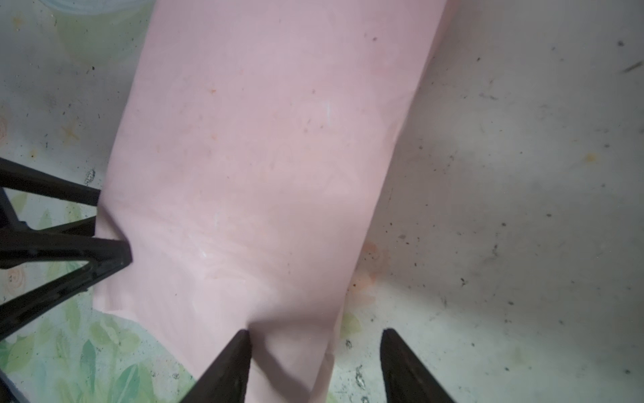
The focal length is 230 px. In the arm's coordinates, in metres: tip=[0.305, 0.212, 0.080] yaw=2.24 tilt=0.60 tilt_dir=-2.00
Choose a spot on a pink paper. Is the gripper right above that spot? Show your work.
Pink paper: pixel (273, 90)
Going straight down, the gripper lands at: (342, 295)
Gap right in the picture ≈ -0.012 m
Gap up in the picture ≈ 0.096 m
Picture right, in the arm's axes = (cos(yaw), sin(yaw)) = (cos(2.24), sin(2.24)) = (-0.620, 0.784)
Picture up, in the arm's axes = (-sin(yaw), cos(yaw)) = (-0.784, -0.620)
Move = gap right * picture right + gap up * picture up = -0.012 * (-0.620, 0.784) + 0.096 * (-0.784, -0.620) = (-0.068, -0.069) m
Goal = tip + move = (0.305, 0.212) + (-0.068, -0.069) = (0.237, 0.143) m
Distance to move = sqrt((-0.068)^2 + (-0.069)^2) = 0.097 m
Lined up (within 0.02 m)? 0.097 >= 0.02, so no
